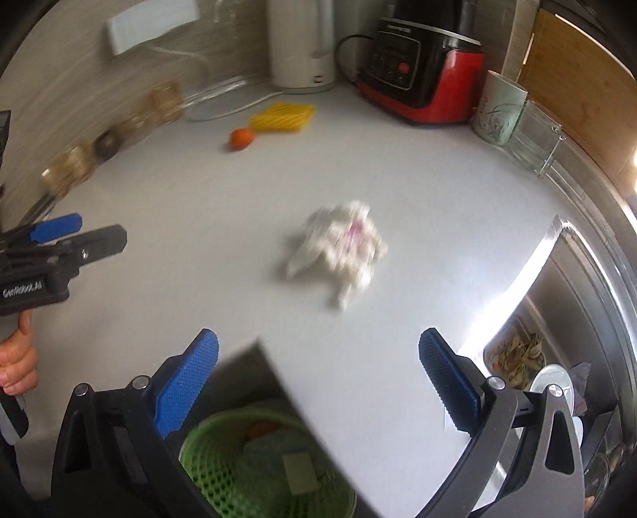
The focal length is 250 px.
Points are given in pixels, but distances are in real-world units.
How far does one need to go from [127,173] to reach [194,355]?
43.3cm

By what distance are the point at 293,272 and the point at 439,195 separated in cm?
19.9

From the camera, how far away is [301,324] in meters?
0.19

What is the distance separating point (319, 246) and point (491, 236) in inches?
8.24

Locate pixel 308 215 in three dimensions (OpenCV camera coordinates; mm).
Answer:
(-10, -49, 251)

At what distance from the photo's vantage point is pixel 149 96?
36.1cm

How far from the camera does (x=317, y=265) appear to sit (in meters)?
0.22

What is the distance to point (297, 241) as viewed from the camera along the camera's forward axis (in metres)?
0.23

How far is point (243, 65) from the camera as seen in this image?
44.5cm

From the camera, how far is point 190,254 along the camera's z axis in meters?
0.23

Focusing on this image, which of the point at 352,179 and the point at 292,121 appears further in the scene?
the point at 292,121

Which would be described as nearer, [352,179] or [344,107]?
[352,179]

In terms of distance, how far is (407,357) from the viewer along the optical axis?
17.7 cm

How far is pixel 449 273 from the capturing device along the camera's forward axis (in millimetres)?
213

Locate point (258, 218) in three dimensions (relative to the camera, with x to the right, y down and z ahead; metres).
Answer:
(-0.063, -0.047, 0.252)

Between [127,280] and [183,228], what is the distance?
0.304ft

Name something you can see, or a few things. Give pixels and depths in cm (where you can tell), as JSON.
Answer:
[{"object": "green waste basket", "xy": [255, 466], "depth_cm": 38.4}, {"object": "clear container", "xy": [536, 138]}, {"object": "steel sink", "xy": [557, 339]}, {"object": "crumpled white tissue", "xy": [339, 249], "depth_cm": 19.0}, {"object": "white counter", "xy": [438, 199], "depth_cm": 26.2}]

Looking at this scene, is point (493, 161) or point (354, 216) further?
point (493, 161)
